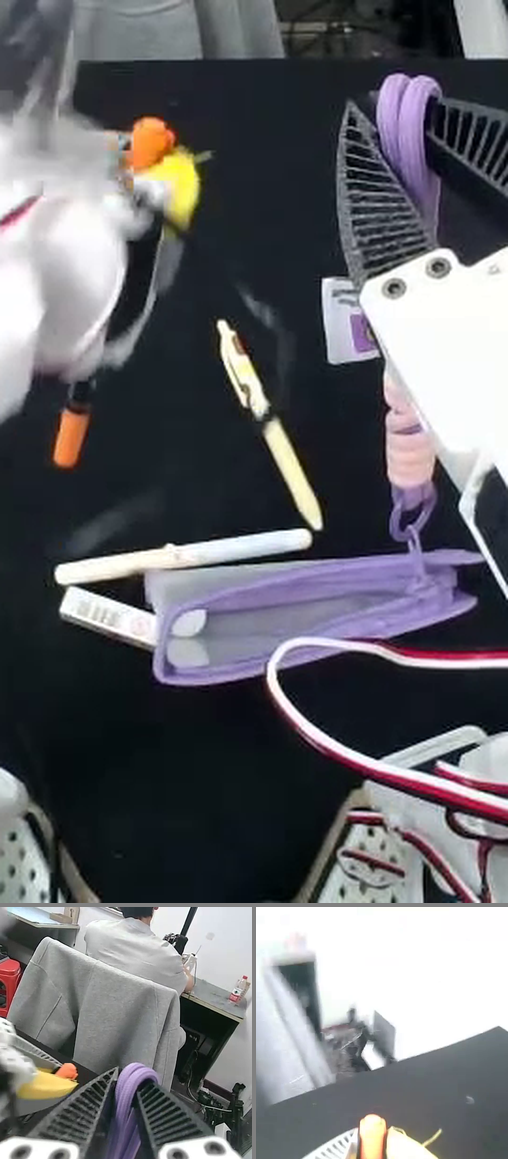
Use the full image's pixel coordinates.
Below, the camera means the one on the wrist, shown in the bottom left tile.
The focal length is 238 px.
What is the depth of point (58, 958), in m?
0.76
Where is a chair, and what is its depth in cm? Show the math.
Location: (105, 1012)
Edge pixels: (19, 983), (178, 1049)
Apparent span = √((178 - 19)² + (1049 - 983)²) = 172 px
True span ≈ 57.9 cm
Distance = focal length · true span / apparent span = 238 · 57.9 / 172 = 80.1 cm
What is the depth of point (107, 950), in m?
0.91
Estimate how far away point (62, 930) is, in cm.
231.1
